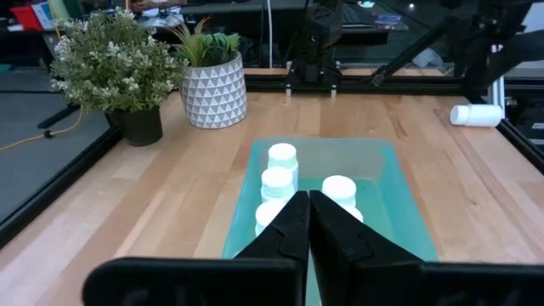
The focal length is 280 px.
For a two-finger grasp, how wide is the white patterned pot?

12 centimetres

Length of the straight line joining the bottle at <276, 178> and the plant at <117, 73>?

28 centimetres

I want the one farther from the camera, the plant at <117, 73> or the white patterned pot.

the white patterned pot

